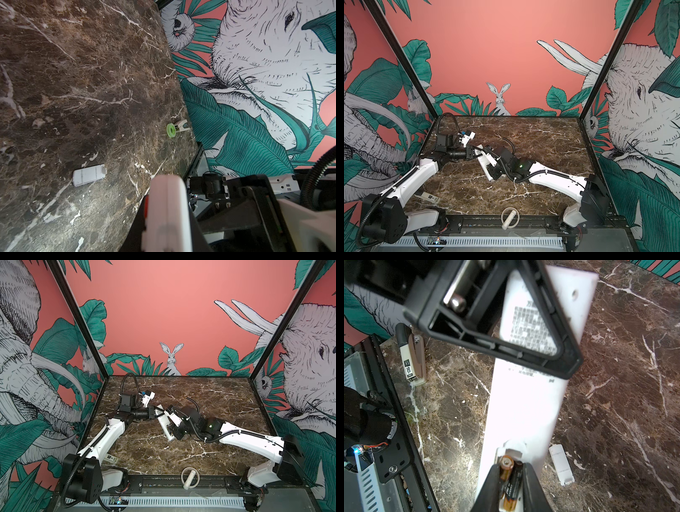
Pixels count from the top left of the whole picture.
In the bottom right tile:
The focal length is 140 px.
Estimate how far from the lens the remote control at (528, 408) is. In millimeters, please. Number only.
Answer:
93
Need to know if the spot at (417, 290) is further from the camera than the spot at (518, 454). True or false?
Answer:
False.
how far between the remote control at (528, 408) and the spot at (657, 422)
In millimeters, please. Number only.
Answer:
306
